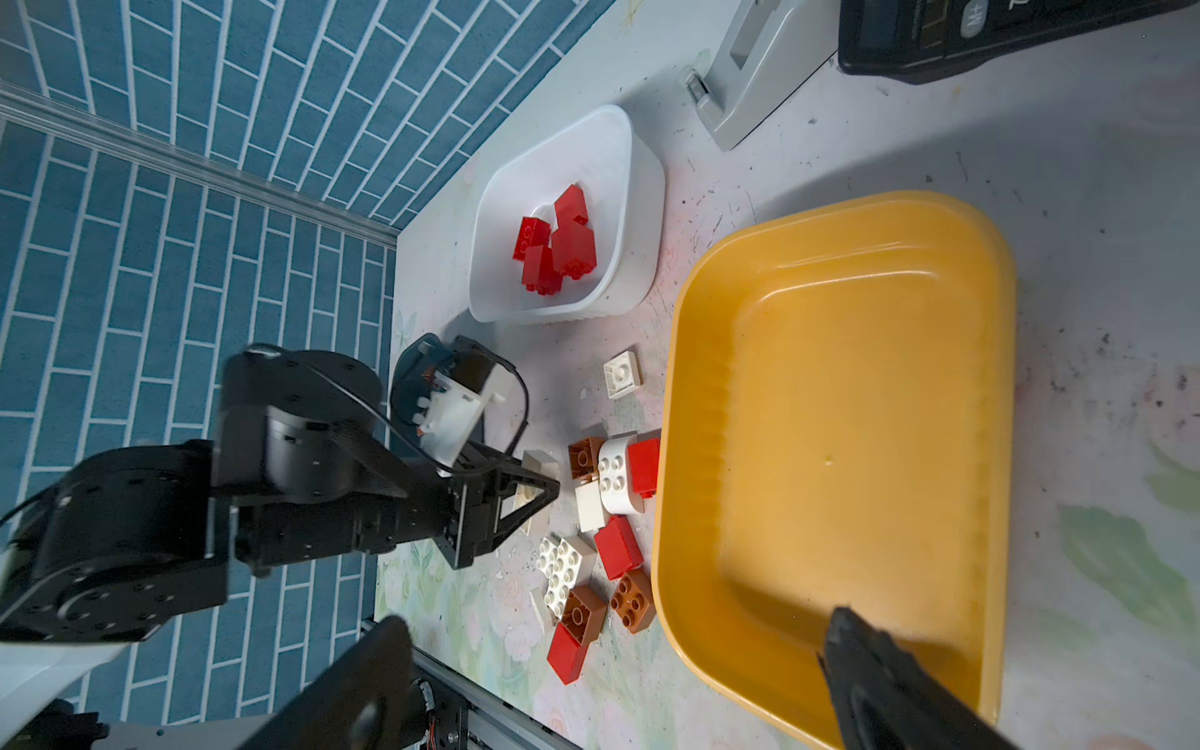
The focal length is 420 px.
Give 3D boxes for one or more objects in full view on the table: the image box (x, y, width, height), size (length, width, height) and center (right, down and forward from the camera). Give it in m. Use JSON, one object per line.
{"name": "brown toy brick", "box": [561, 584, 45, 62], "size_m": [0.040, 0.036, 0.023], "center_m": [-0.012, 0.200, 0.373]}

